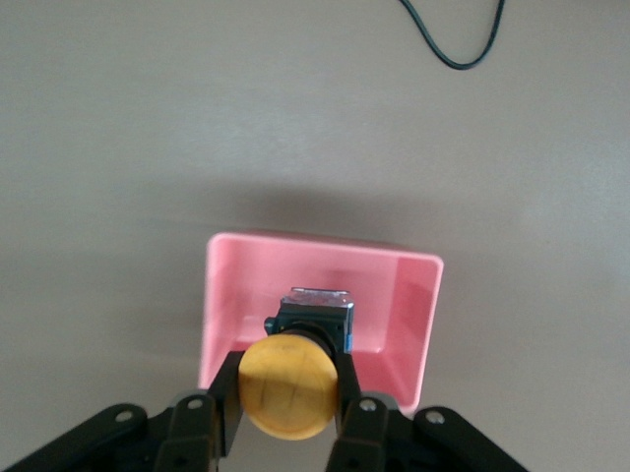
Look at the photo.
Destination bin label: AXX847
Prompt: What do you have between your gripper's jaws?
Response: An object with a round yellow top and a dark body appears to be between my jaws.

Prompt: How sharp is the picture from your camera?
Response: The picture is slightly soft, but the main objects are still clear enough to make out.

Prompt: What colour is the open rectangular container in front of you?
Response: The container is pink.

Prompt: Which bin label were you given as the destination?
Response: AXX847

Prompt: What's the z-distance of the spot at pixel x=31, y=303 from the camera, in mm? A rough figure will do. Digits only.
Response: 294

